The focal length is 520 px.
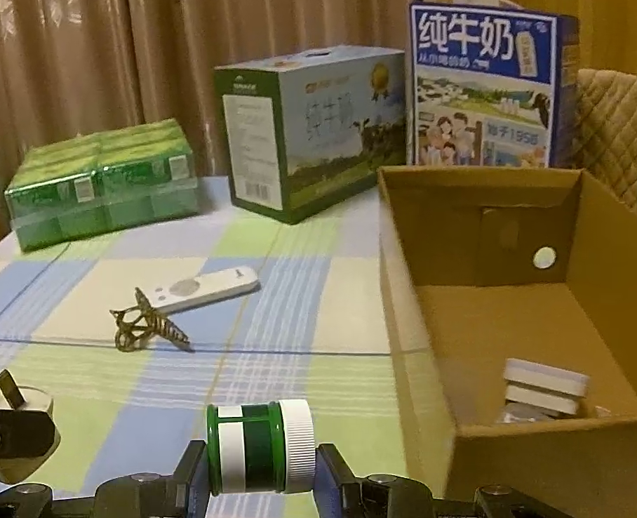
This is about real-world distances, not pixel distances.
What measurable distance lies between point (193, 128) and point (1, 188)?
0.80m

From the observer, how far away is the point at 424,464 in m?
0.25

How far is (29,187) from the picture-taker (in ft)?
2.04

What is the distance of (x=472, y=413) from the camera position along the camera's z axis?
373mm

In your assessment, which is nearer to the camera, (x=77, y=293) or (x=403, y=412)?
(x=403, y=412)

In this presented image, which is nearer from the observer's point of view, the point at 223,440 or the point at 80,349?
the point at 223,440

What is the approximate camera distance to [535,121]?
0.63 m

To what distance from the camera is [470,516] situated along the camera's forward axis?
0.279 feet

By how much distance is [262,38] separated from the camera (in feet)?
4.90

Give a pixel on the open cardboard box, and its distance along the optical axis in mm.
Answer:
[614,455], 193 mm

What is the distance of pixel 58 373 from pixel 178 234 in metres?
0.29

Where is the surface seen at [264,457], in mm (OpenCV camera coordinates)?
(-14, 54, 135)

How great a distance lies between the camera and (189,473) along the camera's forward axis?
0.11m

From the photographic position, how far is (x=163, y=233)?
0.68 m

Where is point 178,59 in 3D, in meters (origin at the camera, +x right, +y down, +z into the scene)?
(-0.420, -0.638, 1.529)

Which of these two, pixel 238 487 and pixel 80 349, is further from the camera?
pixel 80 349

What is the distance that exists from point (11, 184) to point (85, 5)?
3.738ft

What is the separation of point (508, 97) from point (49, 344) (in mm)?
622
